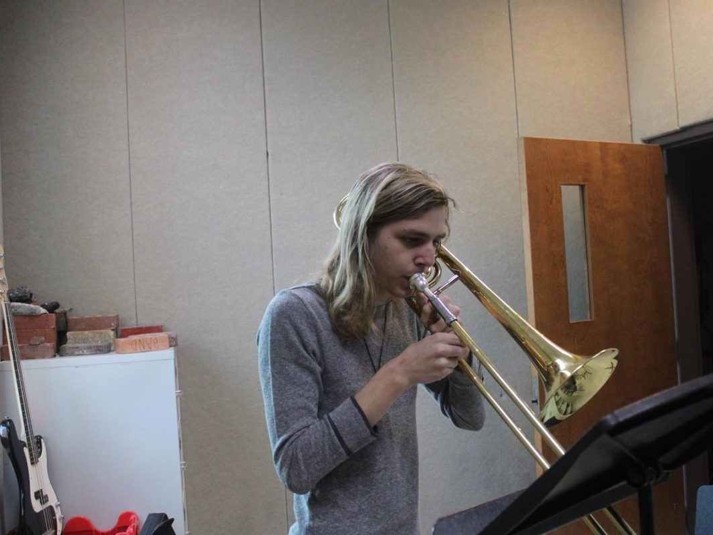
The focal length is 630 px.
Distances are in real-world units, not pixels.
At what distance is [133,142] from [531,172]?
1.75m

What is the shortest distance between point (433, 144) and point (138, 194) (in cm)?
142

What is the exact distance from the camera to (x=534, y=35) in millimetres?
3374

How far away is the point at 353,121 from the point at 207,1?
83cm

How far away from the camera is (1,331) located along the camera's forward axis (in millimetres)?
2193

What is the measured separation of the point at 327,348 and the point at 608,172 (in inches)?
96.1

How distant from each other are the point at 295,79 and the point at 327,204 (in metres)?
0.60

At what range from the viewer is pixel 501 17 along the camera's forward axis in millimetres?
3314

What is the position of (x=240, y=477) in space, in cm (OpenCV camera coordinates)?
(-50, 91, 274)

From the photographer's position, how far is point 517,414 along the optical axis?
3.14 m

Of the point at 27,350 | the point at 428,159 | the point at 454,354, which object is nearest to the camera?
the point at 454,354

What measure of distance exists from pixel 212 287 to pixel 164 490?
34.9 inches

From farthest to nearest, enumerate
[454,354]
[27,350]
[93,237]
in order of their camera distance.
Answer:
[93,237], [27,350], [454,354]

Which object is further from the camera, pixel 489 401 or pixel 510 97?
pixel 510 97

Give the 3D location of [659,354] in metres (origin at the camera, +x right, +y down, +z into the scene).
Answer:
(1.55, 0.45, 3.26)

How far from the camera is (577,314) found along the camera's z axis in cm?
328

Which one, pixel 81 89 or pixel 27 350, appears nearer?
pixel 27 350

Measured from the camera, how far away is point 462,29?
324 centimetres

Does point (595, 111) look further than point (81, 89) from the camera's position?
Yes

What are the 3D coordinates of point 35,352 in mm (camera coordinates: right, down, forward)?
(-1125, 296, 2215)

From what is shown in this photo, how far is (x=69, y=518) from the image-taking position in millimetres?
2122

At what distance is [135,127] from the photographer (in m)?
2.69

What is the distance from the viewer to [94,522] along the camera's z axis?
2.14 m
